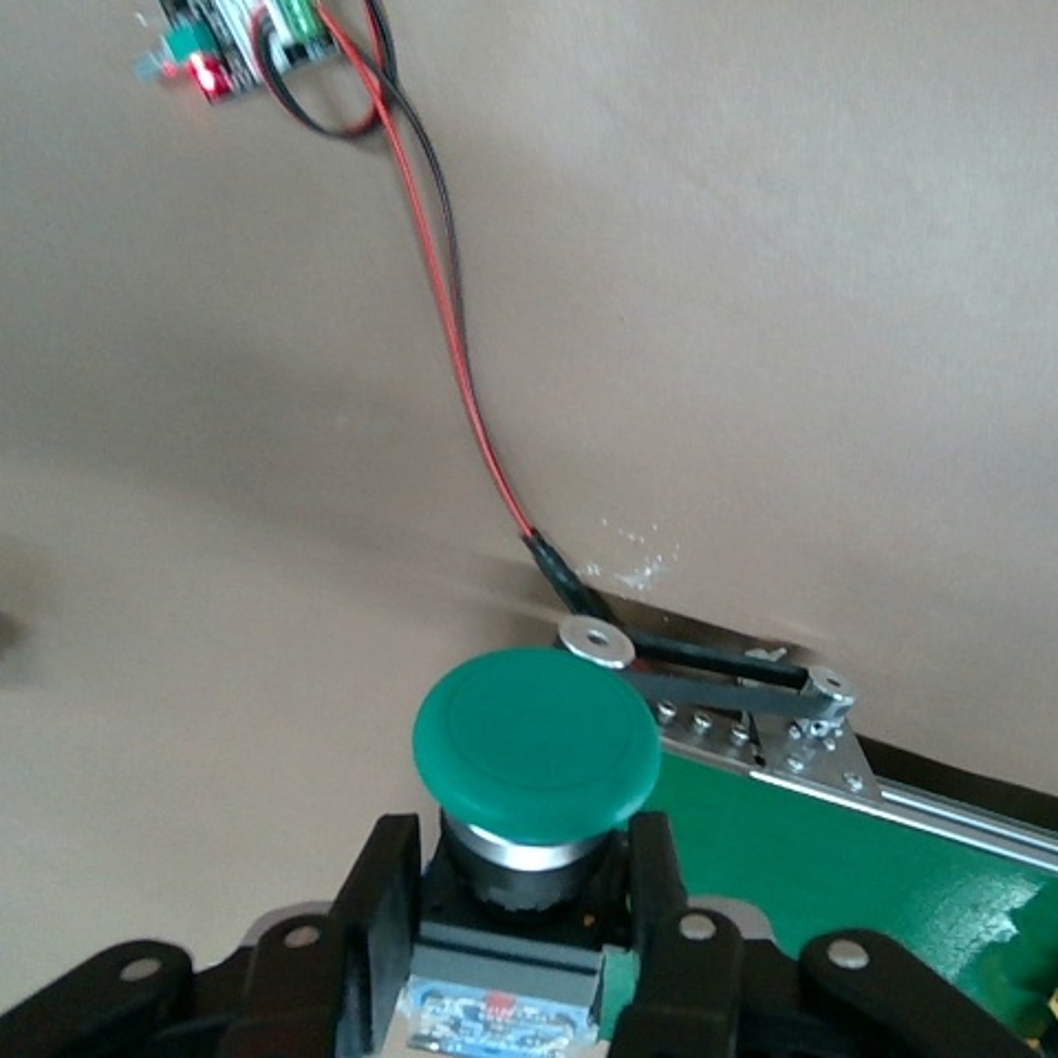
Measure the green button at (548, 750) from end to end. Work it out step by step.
Physical span ~ 3.8 cm
Opposite edges: (426, 702), (649, 791)
Span in pixels = sqrt((649 - 426)**2 + (791 - 702)**2) = 240 px
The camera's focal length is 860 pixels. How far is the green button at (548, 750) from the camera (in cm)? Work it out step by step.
Depth = focal length * physical span / span in pixels = 860 * 3.8 / 240 = 13.6 cm
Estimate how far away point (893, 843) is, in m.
0.320
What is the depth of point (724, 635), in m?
0.362
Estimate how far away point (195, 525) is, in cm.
34.3
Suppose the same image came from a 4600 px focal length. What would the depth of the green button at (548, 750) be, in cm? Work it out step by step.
Depth = focal length * physical span / span in pixels = 4600 * 3.8 / 240 = 72.8 cm
